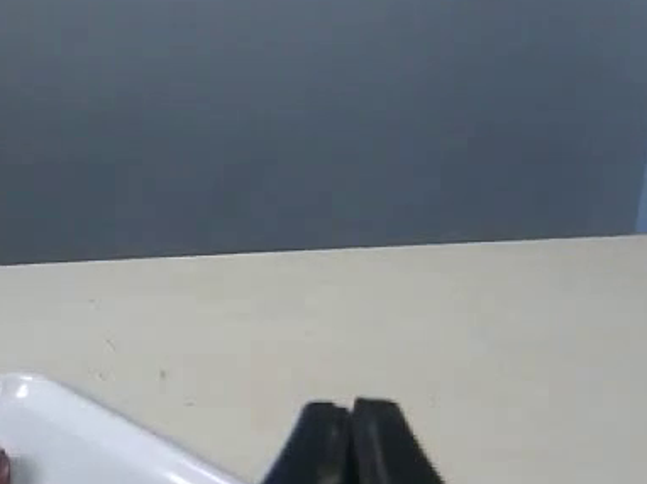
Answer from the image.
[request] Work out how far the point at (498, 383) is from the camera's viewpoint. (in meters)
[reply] 0.532 m.
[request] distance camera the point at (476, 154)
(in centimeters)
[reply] 91.0 cm.
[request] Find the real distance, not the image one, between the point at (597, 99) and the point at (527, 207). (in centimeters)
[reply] 14.2 cm.
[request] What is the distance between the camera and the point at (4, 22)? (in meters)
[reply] 0.790 m.
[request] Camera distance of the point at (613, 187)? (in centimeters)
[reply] 96.1 cm.
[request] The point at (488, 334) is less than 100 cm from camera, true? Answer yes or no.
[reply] Yes.
